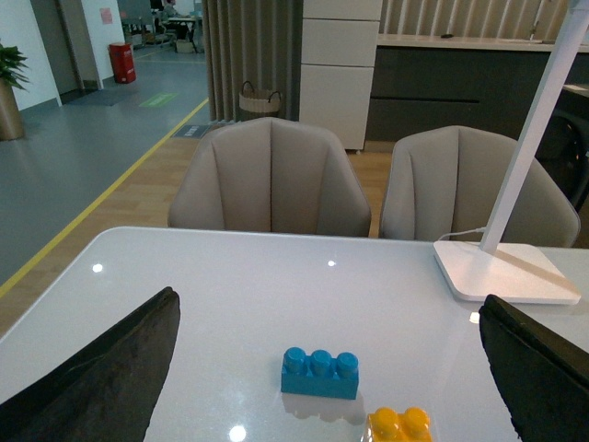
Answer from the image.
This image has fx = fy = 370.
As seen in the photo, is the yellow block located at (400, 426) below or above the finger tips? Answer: Below.
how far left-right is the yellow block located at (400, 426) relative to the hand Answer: Right: 104 mm.
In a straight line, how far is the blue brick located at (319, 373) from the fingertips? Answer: Approx. 375 mm.
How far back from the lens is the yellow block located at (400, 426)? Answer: Approx. 385 mm.
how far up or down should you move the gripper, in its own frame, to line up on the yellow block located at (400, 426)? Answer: Down: 307 mm.
